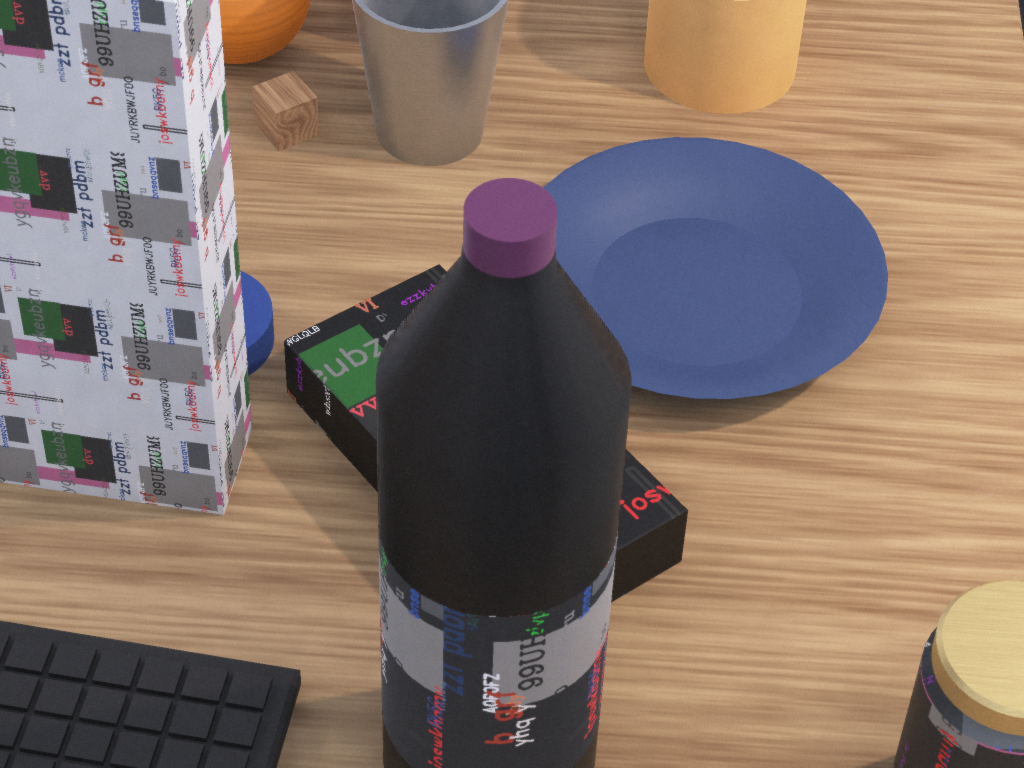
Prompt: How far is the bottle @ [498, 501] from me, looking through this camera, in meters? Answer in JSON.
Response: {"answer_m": 0.785}

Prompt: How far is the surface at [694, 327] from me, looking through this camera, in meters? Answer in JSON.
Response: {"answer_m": 1.144}

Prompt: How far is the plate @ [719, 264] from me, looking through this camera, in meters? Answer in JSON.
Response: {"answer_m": 1.174}

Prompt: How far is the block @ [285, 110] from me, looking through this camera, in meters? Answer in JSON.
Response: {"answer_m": 1.212}

